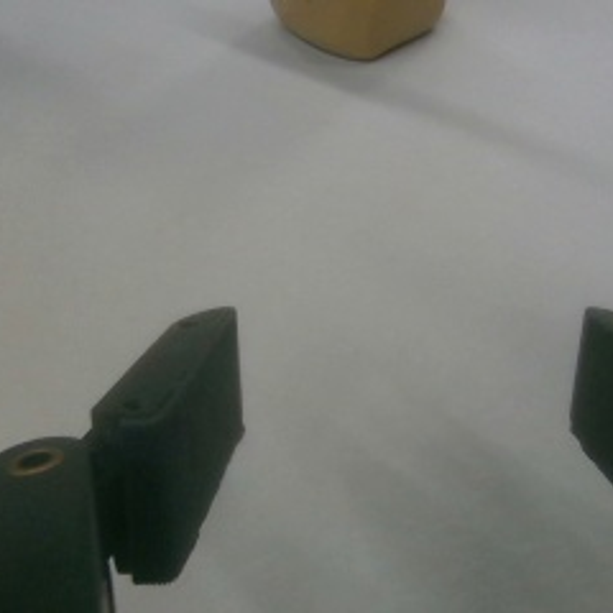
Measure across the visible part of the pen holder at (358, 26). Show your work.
Physical span ≈ 6.4 cm
Edge pixels: (289, 30), (430, 30)
Span in the image = 430 − 289 = 141 px
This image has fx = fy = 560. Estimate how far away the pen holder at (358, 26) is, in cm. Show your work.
Depth = focal length × physical span ÷ span in the image = 560 × 6.4 ÷ 141 = 25.4 cm
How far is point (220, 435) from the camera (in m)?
0.09
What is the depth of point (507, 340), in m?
0.15
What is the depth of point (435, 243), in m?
0.17
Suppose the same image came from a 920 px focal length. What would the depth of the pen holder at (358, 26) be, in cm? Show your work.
Depth = focal length × physical span ÷ span in the image = 920 × 6.4 ÷ 141 = 41.8 cm
